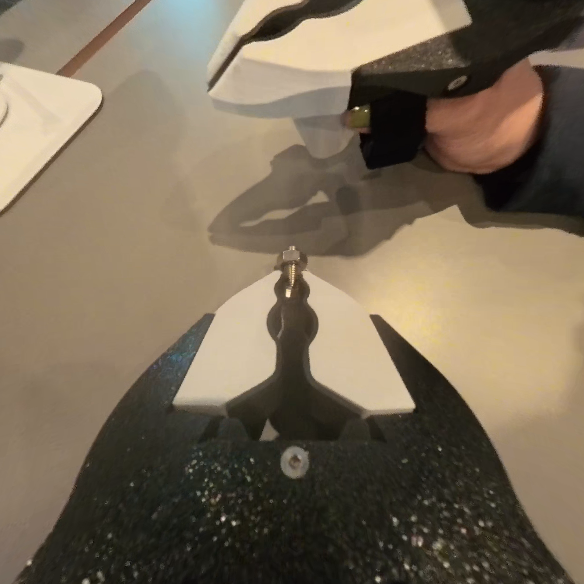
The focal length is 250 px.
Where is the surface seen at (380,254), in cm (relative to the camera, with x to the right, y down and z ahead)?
(5.8, -2.4, 16.1)

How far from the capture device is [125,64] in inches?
9.89

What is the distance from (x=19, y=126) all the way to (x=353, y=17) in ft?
1.013

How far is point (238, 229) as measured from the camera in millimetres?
175

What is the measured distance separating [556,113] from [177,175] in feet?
0.780

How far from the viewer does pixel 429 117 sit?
0.110 m

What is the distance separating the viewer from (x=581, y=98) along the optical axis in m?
0.123

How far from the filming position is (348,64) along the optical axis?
0.272 feet

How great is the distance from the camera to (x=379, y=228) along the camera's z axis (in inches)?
6.58

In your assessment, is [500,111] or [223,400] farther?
[500,111]

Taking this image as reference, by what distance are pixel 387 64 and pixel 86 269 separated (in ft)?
0.677

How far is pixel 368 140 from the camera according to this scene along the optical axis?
0.111m

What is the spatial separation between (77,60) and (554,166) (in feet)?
1.406

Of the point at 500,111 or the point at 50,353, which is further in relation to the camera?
the point at 50,353

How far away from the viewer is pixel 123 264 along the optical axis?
0.171 meters

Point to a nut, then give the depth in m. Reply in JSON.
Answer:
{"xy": [291, 258], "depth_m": 0.149}

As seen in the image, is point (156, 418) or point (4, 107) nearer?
point (156, 418)

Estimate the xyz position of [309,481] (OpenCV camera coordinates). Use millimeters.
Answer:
(3, 36, 47)

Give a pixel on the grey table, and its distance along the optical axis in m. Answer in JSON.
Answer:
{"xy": [126, 252], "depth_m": 0.174}
